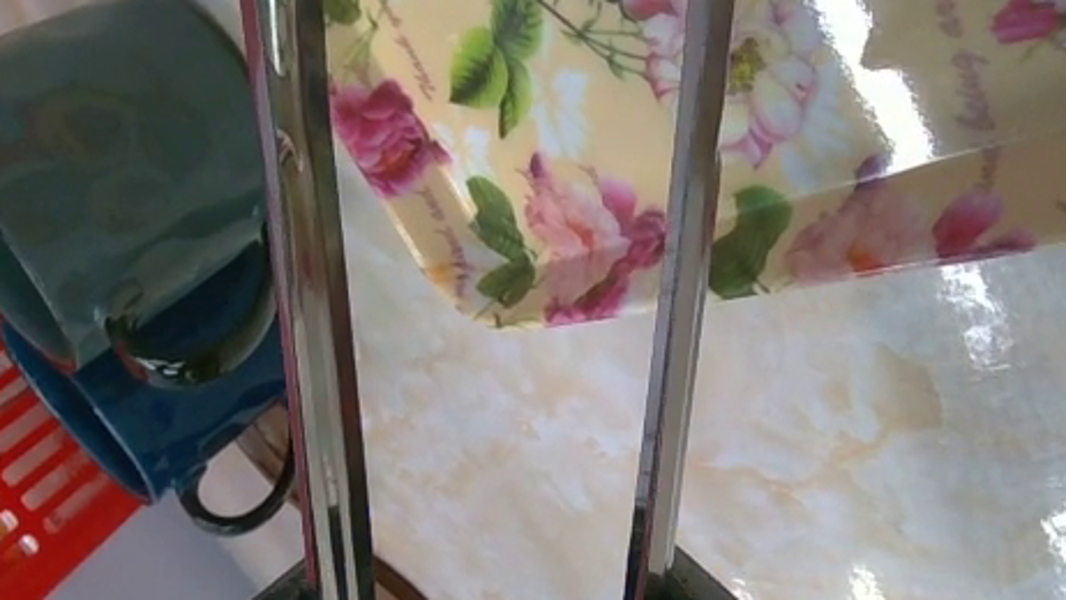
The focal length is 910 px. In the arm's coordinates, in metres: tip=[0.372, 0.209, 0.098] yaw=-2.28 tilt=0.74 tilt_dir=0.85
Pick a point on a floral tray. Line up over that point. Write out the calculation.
Floral tray: pixel (993, 56)
Going straight down, the gripper lands at: (769, 303)
Error right in the image ~ 0.024 m
Error up in the image ~ 0.066 m
Image right, in the arm's axes = (cos(yaw), sin(yaw)) = (cos(-2.28), sin(-2.28)) = (-0.651, -0.759)
Image up, in the arm's axes = (-sin(yaw), cos(yaw)) = (0.759, -0.651)
Move = error right * image right + error up * image up = 0.024 * (-0.651, -0.759) + 0.066 * (0.759, -0.651) = (0.034, -0.061) m
New position = tip + move = (0.372, 0.209) + (0.034, -0.061) = (0.406, 0.148) m
Length of the move = sqrt(0.034**2 + (-0.061)**2) = 0.070 m
Lined up before the move (within 0.02 m)? 0.070 >= 0.02, so no
